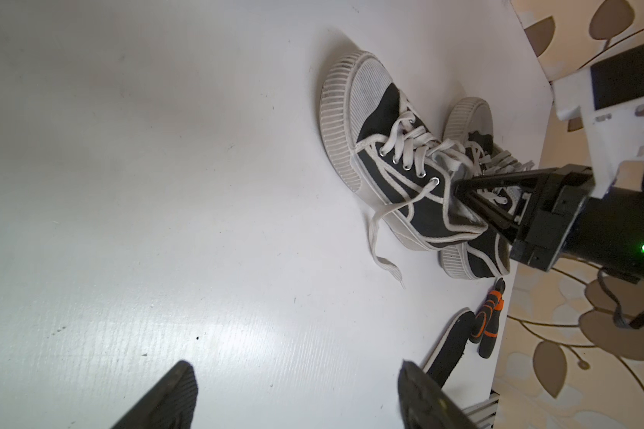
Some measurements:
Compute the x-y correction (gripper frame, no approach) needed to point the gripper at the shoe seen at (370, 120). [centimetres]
Right: 6.9 centimetres; up: 6.5 centimetres
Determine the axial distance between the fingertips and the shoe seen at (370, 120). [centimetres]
About 19.1 centimetres
